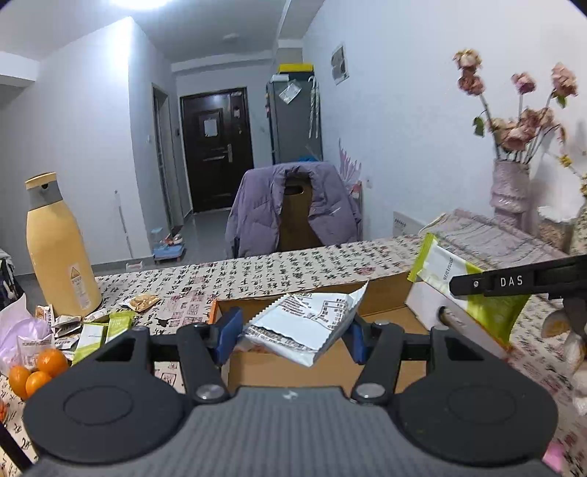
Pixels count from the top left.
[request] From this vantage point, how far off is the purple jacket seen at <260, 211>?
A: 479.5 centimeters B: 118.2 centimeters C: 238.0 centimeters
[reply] B
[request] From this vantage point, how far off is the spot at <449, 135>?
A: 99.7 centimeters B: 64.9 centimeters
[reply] A
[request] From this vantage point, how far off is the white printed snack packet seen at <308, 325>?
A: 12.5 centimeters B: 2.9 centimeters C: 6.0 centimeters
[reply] A
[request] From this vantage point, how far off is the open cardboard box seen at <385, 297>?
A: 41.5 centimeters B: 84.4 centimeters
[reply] A
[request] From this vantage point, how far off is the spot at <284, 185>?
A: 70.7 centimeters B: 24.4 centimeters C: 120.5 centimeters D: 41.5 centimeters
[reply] C
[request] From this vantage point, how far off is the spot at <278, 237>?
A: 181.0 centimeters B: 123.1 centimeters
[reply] B
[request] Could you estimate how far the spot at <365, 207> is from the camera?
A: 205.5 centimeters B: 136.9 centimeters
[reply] A
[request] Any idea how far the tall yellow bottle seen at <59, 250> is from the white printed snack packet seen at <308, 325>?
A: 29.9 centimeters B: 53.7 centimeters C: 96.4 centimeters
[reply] B
